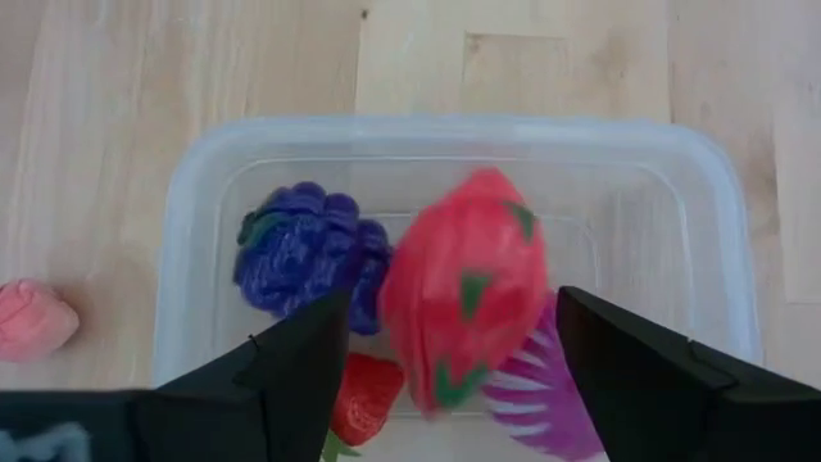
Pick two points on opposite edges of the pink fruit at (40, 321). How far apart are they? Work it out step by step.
True size ≈ 2.8 cm
Edges: (40, 281), (40, 358)
Size in pixels = 358 − 281 = 77 px
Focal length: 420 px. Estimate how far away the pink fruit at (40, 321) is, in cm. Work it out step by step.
Distance from the camera = focal length × true size ÷ size in pixels = 420 × 2.8 ÷ 77 = 15.3 cm
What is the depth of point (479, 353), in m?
0.108
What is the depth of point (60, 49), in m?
0.181
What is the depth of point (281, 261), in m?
0.121
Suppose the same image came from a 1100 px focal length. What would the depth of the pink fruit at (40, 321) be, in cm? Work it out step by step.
Distance from the camera = focal length × true size ÷ size in pixels = 1100 × 2.8 ÷ 77 = 40.0 cm
